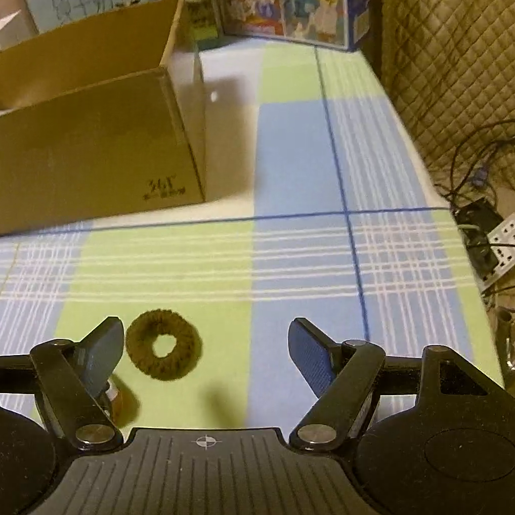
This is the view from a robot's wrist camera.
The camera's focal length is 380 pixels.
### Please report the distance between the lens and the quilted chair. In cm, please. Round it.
47 centimeters

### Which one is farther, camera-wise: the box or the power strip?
the power strip

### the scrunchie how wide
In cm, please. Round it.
5 centimeters

